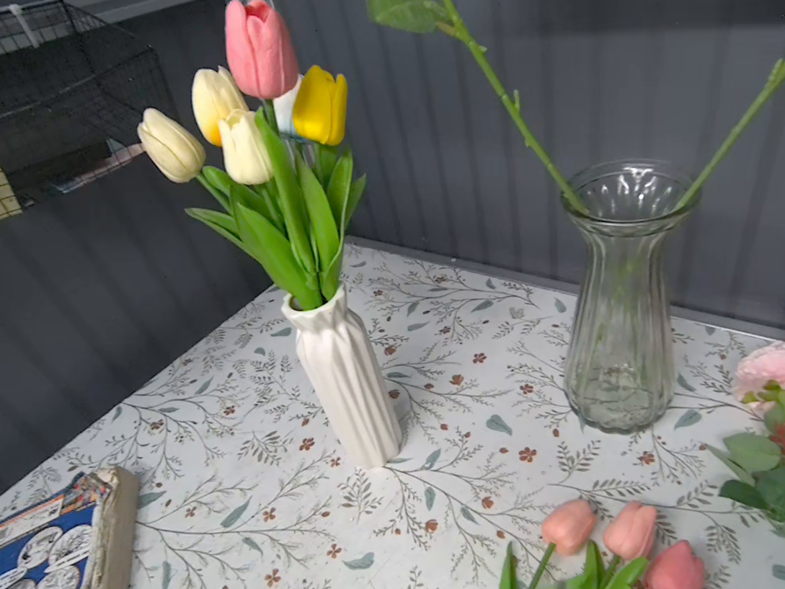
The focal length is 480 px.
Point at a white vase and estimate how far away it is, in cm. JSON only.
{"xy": [334, 353], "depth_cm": 39.3}
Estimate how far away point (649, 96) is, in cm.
47.4
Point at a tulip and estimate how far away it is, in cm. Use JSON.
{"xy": [171, 146], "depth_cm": 32.4}
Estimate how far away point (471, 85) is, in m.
0.576
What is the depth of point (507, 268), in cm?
71.6
